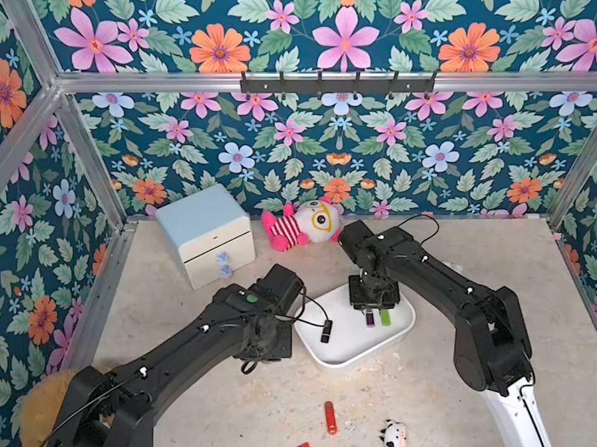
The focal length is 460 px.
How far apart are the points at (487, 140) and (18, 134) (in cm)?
99.2
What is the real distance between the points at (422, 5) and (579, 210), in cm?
67.3
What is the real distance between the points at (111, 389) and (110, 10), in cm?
73.7
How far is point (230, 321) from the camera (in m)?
0.584
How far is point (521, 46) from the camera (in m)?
0.914
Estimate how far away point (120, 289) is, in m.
1.091
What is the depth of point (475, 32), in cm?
89.3
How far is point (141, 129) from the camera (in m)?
1.055
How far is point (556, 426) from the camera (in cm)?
87.8
